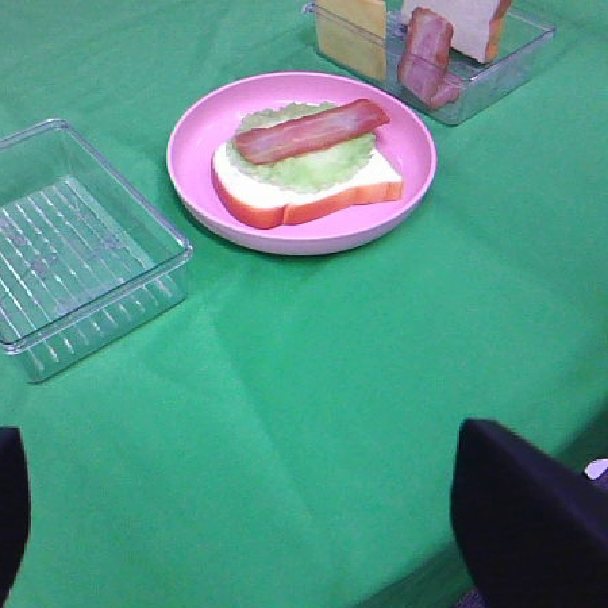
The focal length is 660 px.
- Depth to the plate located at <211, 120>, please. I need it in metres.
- Its depth is about 0.575 metres.
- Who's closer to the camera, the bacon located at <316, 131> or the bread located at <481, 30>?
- The bacon is nearer the lens.
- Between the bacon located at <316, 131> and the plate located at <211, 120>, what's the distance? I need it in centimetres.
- approx 9.5 centimetres
